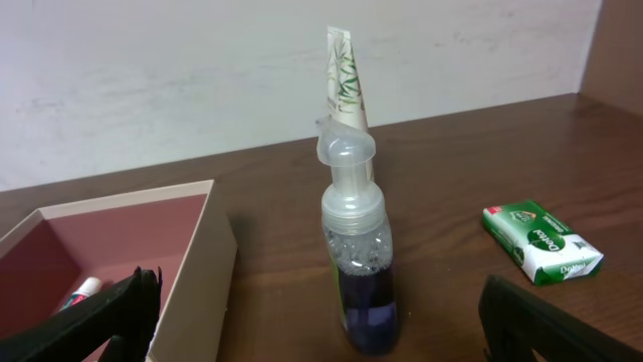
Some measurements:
Input: Taking the bottle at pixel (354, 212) as reference, does the green packet lie to the right or left of it in the picture?
A: left
B: right
Output: B
Input: Does a forward translation of 7 centimeters carry the gripper's fingertips past the point level with the green packet?
A: No
B: Yes
Output: A
Input: Looking at this image, if the gripper moves 4 centimeters forward, will the fingertips travel beyond the bottle?
A: Yes
B: No
Output: B
